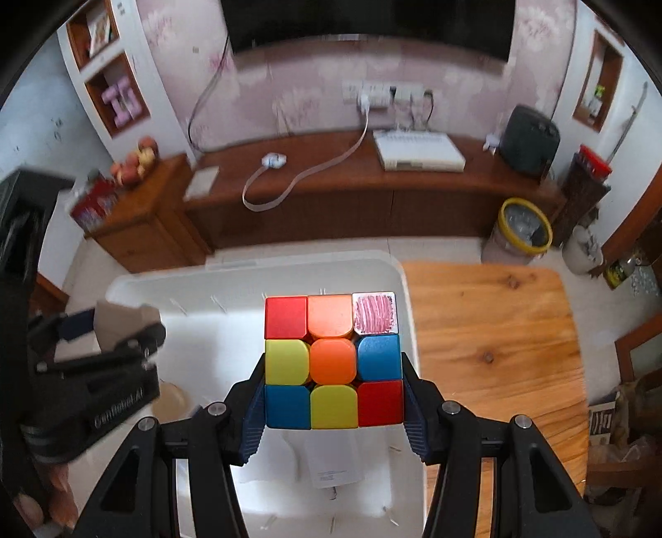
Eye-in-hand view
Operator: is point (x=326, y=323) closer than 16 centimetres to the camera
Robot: Yes
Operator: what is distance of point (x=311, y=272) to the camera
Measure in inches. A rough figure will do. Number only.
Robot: 9
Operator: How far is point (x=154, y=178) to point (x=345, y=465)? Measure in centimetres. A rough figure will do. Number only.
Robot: 113
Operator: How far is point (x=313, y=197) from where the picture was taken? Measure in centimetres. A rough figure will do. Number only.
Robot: 86
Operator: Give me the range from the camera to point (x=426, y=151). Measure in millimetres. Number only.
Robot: 791
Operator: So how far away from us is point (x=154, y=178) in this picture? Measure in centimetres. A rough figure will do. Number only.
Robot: 78
